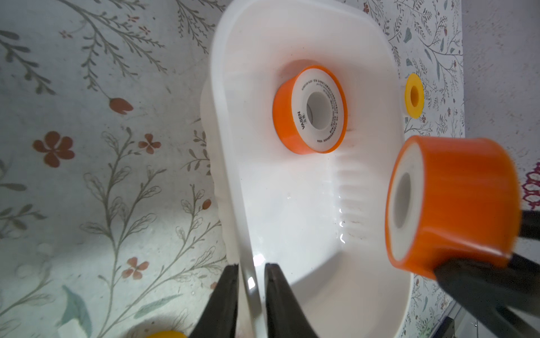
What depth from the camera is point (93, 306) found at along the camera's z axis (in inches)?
4.41

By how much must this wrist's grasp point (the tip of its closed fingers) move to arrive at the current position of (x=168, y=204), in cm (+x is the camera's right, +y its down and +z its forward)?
(-6.2, -2.7, 3.6)

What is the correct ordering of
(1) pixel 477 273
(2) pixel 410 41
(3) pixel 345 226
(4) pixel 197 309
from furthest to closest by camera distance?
(2) pixel 410 41
(3) pixel 345 226
(4) pixel 197 309
(1) pixel 477 273

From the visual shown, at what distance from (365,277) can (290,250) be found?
8.7 cm

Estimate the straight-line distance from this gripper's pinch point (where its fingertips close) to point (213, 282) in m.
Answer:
0.071

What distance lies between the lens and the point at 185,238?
0.450ft

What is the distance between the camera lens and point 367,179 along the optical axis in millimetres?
184

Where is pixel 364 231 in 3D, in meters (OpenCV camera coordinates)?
(0.110, 0.062, 0.194)

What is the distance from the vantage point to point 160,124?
0.420 ft

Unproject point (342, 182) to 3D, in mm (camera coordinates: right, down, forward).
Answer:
(90, 14, 200)

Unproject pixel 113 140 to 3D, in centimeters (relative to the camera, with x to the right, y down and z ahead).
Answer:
(-8.7, -1.6, 11.6)

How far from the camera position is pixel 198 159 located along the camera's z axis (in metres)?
0.140

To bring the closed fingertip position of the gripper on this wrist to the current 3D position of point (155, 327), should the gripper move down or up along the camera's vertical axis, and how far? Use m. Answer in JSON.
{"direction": "down", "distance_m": 0.051}

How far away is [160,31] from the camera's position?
12.5 cm

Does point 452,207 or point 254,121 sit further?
point 254,121

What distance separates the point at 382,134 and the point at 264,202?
0.120 meters

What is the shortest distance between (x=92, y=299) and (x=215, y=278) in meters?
0.075

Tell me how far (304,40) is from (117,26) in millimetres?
125

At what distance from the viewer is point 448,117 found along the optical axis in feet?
1.306

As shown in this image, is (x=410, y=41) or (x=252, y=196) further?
(x=410, y=41)

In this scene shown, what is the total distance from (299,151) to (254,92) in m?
0.061

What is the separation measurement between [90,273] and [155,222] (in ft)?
0.138

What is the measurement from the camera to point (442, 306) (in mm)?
396

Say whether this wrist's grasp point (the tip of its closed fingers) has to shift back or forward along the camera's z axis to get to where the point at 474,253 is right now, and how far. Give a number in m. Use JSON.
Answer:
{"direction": "back", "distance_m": 0.025}

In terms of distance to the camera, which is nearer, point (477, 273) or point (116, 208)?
point (477, 273)

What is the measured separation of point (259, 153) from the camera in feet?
0.525

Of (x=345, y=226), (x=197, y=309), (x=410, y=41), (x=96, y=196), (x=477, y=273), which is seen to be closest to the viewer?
(x=477, y=273)
